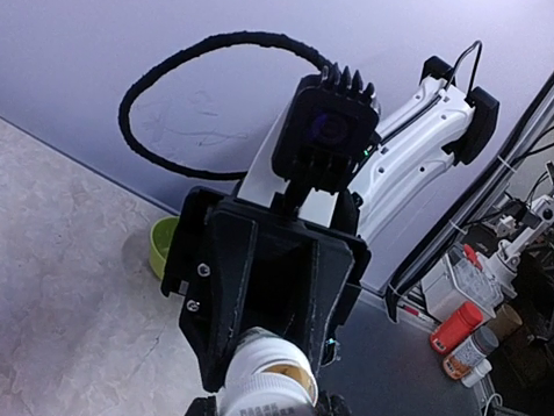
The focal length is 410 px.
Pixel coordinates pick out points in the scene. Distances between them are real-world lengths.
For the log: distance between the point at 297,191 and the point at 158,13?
About 0.521 meters.
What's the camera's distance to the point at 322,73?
About 0.156 meters.
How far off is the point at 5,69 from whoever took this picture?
About 0.622 meters.
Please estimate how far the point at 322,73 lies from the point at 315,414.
About 0.123 meters.
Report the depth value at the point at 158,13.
About 0.576 meters.
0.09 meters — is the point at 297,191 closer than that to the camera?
No.
